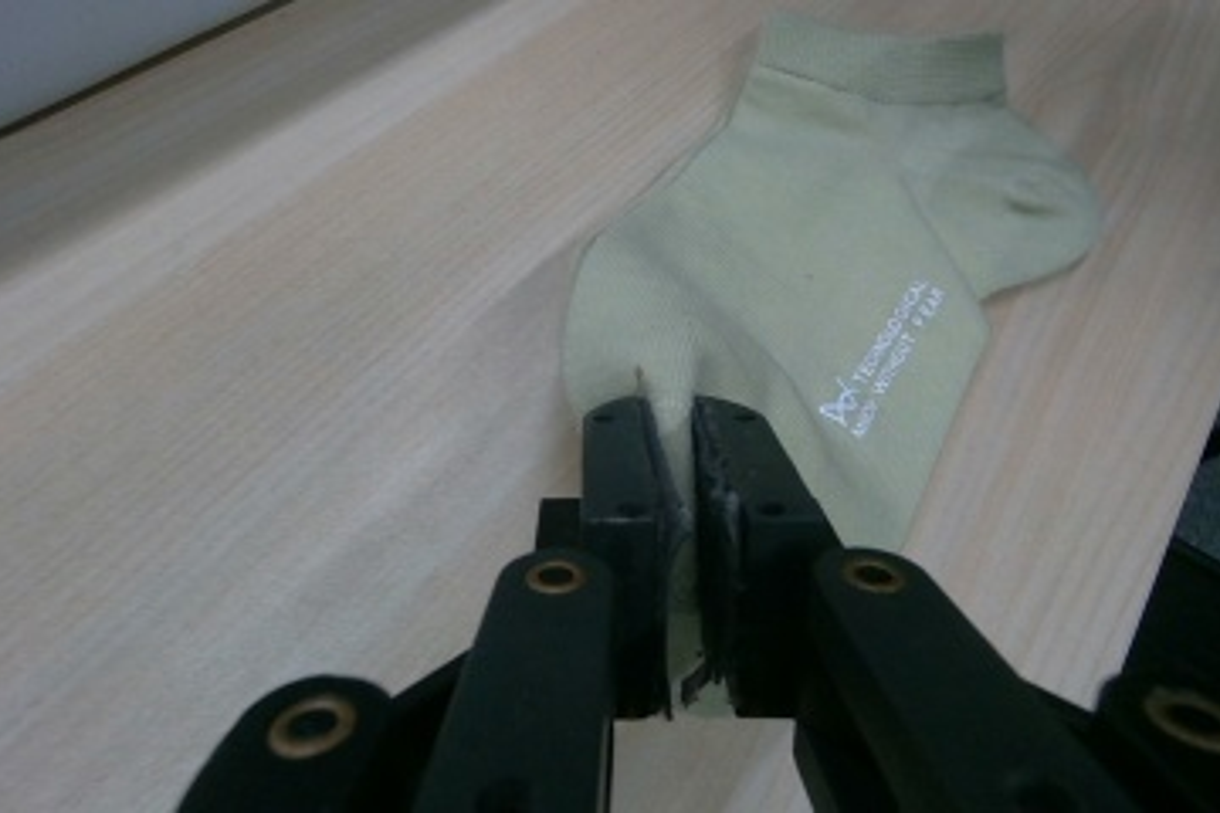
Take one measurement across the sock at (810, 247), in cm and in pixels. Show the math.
True size: about 8.0 cm
Opposite edges: (681, 165), (976, 352)
Apparent size = sqrt((976 - 681)^2 + (352 - 165)^2) = 349 px
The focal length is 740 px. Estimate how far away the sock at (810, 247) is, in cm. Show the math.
Distance from the camera = focal length * true size / apparent size = 740 * 8.0 / 349 = 17.0 cm
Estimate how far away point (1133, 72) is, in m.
0.234
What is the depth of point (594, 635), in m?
0.061
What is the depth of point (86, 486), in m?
0.125
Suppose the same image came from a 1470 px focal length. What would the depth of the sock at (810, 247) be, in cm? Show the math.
Distance from the camera = focal length * true size / apparent size = 1470 * 8.0 / 349 = 33.7 cm
